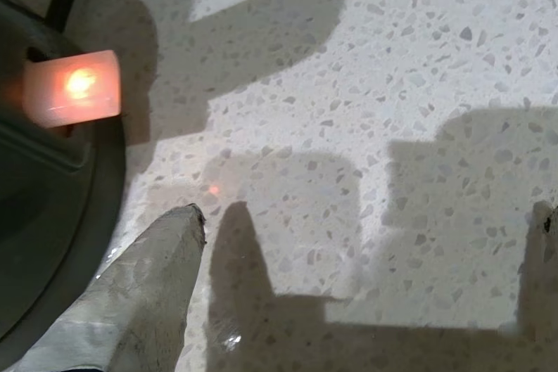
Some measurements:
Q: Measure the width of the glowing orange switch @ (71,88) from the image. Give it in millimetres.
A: approximately 25 millimetres
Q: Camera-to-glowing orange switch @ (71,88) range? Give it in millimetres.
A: approximately 121 millimetres
